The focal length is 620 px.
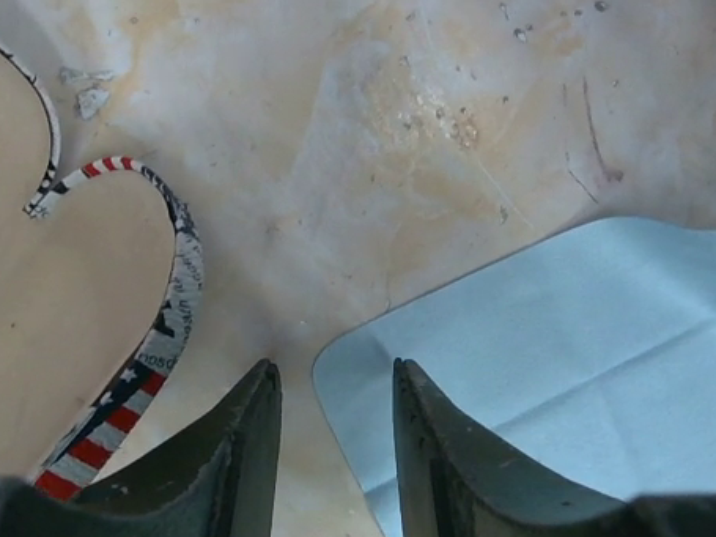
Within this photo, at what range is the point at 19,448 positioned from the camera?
0.144 m

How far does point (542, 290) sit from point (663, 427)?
0.054 m

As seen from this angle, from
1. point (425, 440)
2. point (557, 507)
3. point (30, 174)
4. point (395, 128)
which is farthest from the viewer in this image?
point (395, 128)

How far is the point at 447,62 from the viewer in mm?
148

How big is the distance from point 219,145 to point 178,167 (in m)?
0.011

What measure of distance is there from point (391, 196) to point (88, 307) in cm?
7.6

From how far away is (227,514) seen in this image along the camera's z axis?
7.8 centimetres

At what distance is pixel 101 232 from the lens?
0.130 metres

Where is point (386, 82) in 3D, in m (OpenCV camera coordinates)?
(0.007, -0.044, 0.147)

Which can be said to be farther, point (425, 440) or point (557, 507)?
point (425, 440)

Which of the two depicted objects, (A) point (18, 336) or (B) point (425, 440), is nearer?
(B) point (425, 440)

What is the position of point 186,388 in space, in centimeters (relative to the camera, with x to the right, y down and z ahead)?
(-4.2, 3.0, 14.9)

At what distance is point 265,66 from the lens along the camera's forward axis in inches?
5.61

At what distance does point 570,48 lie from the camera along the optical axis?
15.2cm

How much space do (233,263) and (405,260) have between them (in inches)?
1.65

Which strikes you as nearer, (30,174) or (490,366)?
(30,174)

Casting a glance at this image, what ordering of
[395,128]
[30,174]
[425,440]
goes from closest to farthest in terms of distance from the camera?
1. [425,440]
2. [30,174]
3. [395,128]

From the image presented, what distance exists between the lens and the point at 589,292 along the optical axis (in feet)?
0.528

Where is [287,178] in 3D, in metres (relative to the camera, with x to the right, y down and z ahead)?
(-0.017, -0.021, 0.146)

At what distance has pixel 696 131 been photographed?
16.0 cm

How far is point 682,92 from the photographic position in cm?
15.8

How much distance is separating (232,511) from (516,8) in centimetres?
12.9
